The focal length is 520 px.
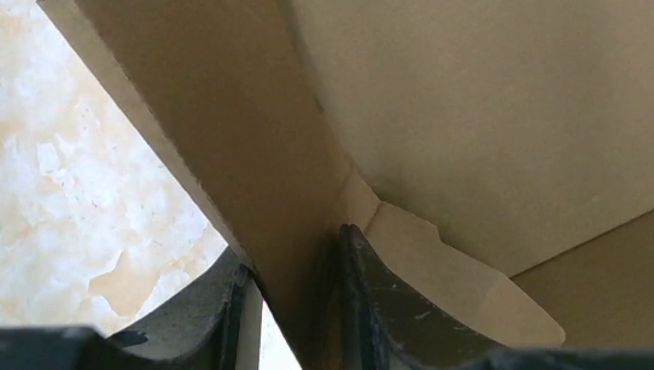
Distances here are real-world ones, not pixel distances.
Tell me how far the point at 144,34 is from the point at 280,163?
0.046m

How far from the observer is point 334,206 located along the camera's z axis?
0.148m

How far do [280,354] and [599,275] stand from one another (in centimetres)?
13.5

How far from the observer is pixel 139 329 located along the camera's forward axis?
77mm

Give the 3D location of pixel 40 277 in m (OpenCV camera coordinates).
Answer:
(-0.153, 0.050, 0.271)

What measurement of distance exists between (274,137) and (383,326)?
63 mm

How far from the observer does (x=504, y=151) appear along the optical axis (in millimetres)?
176

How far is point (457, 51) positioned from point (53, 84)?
21.0 centimetres

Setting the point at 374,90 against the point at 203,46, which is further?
the point at 374,90

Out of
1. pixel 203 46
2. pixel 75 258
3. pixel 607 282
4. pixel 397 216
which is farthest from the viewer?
pixel 75 258

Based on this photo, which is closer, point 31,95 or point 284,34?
point 284,34

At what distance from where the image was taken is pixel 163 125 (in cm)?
9.7

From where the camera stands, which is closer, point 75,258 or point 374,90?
point 374,90

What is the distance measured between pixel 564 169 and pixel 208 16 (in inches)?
5.11

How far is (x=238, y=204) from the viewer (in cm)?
11.2

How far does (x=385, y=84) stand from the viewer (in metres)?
0.162

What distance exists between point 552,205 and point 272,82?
0.113m

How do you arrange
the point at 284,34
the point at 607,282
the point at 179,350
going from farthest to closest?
the point at 607,282
the point at 284,34
the point at 179,350

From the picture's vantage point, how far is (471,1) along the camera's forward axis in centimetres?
15.3

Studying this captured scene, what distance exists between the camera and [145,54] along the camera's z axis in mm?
96

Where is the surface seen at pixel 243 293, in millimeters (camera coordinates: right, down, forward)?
(-16, 20, 96)

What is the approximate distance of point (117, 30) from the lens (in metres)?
0.091

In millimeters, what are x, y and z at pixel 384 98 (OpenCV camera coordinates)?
(18, -27, 164)
